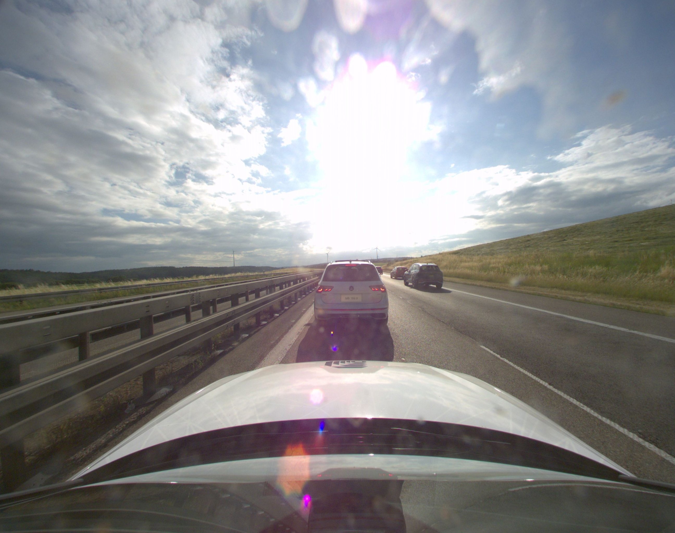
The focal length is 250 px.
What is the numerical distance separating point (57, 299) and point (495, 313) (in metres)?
21.7

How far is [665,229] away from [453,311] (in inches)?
1744

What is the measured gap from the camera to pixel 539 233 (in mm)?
78622

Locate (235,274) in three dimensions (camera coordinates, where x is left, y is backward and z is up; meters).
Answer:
(15.63, -36.95, -1.37)

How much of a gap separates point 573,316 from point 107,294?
24.8 metres

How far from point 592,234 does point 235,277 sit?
59.8 meters

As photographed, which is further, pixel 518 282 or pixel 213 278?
pixel 213 278

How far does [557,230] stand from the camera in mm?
69407

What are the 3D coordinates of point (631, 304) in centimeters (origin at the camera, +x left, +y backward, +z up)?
(-1004, -875, -137)

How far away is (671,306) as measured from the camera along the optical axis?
8914 mm

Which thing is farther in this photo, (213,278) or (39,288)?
(213,278)

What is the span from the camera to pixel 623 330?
5.74 m

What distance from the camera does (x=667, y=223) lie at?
35.8 m

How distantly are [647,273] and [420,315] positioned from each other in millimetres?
19819

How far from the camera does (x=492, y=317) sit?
23.7 feet

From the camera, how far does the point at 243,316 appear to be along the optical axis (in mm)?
5272

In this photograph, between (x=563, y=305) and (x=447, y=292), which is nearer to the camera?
(x=563, y=305)

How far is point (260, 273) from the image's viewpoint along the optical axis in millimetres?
46760

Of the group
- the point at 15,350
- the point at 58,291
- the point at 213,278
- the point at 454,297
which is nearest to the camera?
the point at 15,350

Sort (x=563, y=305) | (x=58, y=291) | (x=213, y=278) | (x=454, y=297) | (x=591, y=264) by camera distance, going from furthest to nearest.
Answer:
(x=213, y=278)
(x=591, y=264)
(x=58, y=291)
(x=454, y=297)
(x=563, y=305)

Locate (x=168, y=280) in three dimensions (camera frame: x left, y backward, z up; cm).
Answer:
(1609, -2339, -143)

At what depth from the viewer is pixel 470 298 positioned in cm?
1094

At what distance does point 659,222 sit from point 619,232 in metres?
5.89
